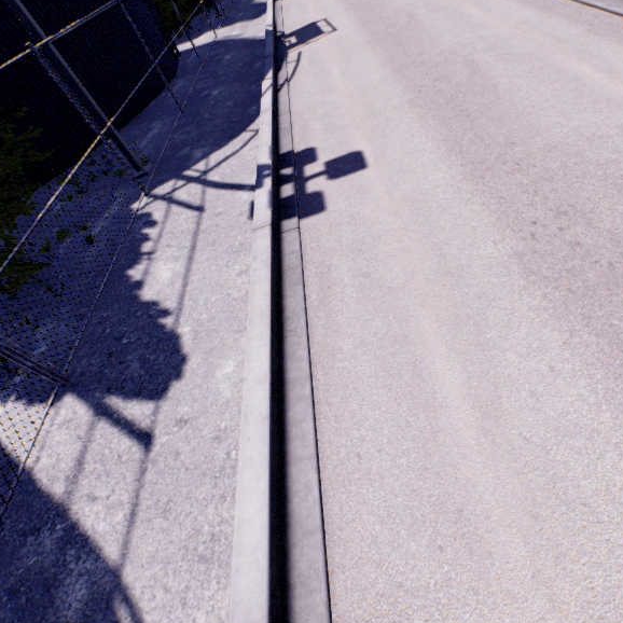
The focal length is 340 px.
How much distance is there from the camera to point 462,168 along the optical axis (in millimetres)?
5380

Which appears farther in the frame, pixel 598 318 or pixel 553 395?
pixel 598 318

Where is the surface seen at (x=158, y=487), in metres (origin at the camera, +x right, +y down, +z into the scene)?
(-1.76, 2.04, 3.91)

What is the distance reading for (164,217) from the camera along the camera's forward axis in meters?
7.80

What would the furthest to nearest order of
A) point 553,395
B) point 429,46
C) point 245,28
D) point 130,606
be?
point 245,28
point 429,46
point 130,606
point 553,395

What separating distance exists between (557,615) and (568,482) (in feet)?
2.86

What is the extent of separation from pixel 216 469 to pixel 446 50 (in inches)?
395

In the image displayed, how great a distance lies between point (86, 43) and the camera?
1233cm

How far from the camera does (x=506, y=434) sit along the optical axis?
2.94m

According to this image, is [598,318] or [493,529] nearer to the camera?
[493,529]

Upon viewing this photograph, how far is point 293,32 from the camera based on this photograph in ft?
47.3

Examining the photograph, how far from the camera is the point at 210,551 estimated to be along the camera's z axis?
3.30m

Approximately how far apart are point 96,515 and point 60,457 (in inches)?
38.7

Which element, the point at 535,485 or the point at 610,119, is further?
the point at 610,119

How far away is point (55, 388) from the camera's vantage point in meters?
4.95

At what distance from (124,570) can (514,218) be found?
5.99m

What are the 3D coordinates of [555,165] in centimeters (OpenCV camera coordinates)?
(331, -197, 476)

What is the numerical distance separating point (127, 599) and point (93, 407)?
2412 mm

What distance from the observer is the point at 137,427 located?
4502mm

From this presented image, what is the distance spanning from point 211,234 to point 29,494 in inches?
197

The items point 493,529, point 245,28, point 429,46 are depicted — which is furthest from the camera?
point 245,28

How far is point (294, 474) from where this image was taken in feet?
10.6

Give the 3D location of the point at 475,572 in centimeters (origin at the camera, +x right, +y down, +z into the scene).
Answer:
(119, 190, 245)
